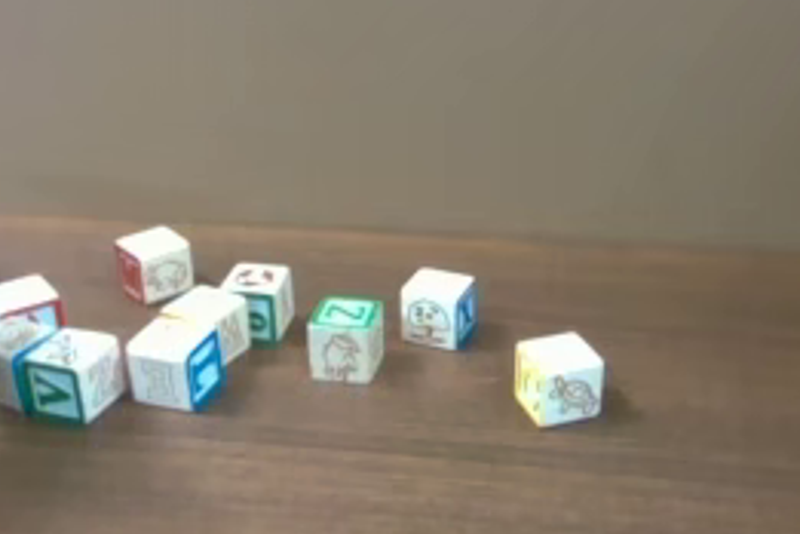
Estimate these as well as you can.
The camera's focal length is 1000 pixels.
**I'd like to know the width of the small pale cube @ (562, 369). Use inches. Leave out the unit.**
1.5

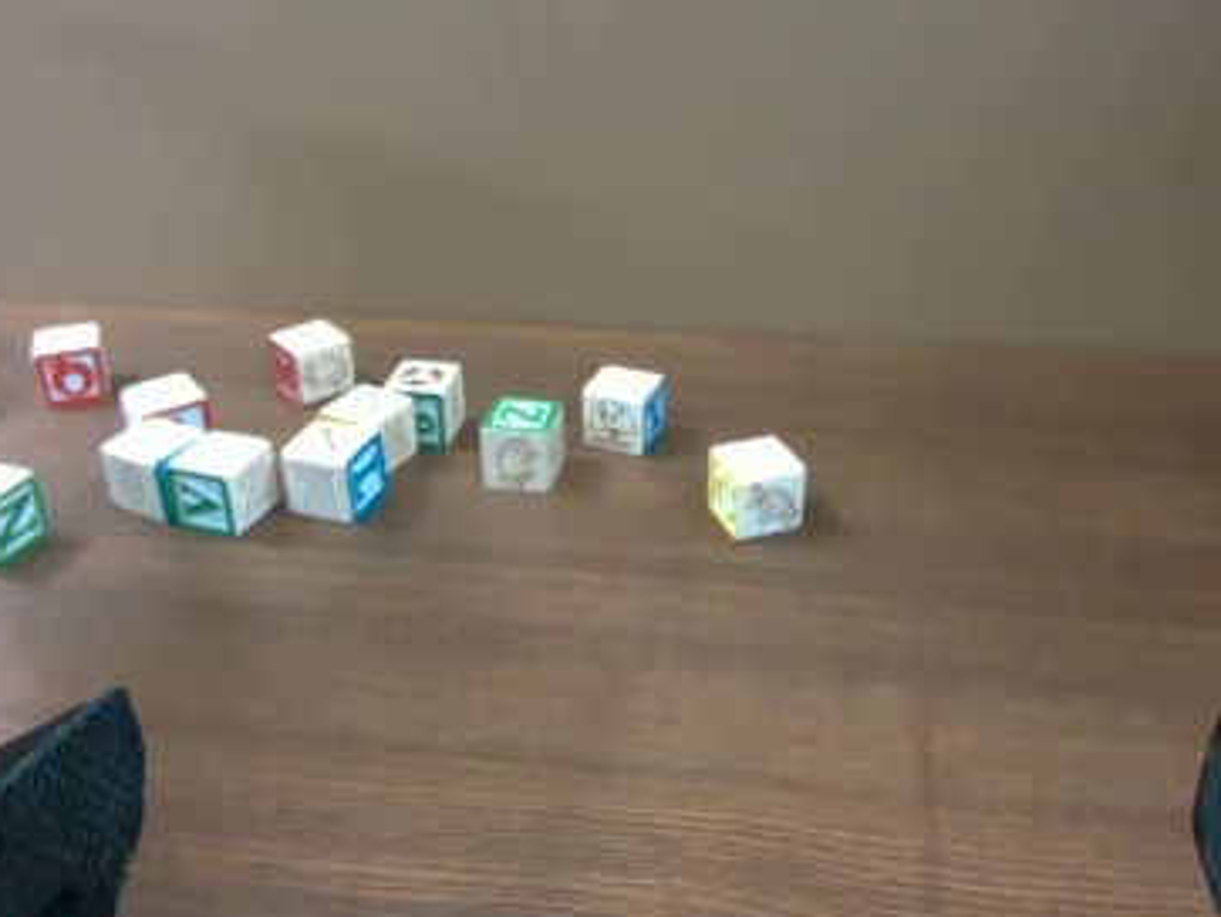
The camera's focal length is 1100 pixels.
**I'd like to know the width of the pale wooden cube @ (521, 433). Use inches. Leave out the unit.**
1.5

